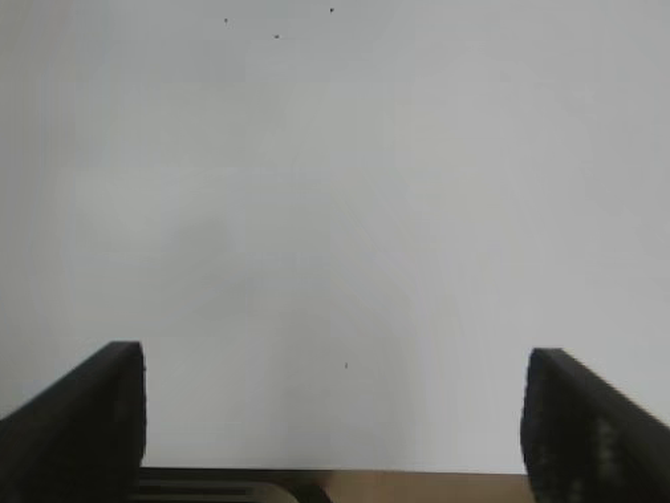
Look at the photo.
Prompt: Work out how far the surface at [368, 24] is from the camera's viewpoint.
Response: 16.5 in.

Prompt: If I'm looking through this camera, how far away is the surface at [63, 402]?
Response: 3.7 in.

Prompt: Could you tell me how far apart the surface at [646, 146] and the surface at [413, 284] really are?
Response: 6.4 in.

